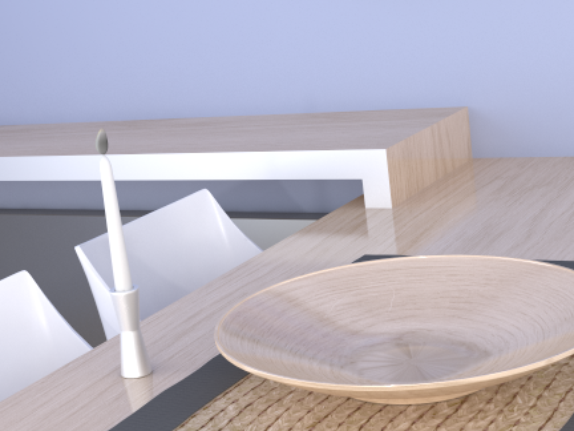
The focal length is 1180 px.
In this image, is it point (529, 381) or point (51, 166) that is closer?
point (529, 381)

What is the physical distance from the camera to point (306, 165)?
2.48 metres

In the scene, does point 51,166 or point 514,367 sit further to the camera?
point 51,166

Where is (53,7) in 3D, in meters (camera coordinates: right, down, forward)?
(-0.66, -0.59, 3.27)

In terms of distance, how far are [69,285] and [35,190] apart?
0.31 metres

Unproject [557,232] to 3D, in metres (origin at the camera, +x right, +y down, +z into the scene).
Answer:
(0.47, 0.03, 2.10)

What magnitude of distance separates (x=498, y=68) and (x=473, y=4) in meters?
0.15

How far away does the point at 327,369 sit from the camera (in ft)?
4.98

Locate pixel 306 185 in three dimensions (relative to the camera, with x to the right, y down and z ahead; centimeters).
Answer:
(5, -8, 303)

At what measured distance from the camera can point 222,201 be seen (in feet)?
10.4

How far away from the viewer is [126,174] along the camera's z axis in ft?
8.90

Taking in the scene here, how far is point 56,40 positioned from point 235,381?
197 centimetres

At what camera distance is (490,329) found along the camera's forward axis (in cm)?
158

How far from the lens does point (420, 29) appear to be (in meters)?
2.77

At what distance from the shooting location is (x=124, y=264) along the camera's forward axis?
1.60 meters

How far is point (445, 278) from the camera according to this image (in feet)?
5.59

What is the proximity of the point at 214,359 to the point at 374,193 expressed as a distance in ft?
2.80

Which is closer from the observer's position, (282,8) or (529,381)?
(529,381)

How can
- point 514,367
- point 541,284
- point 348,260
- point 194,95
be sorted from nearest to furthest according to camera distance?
point 514,367, point 541,284, point 348,260, point 194,95

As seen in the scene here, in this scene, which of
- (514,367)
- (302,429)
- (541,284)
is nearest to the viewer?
(514,367)

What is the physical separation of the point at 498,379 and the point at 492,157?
5.01ft

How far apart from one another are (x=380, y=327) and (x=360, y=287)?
0.29 feet

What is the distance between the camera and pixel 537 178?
2.51 metres
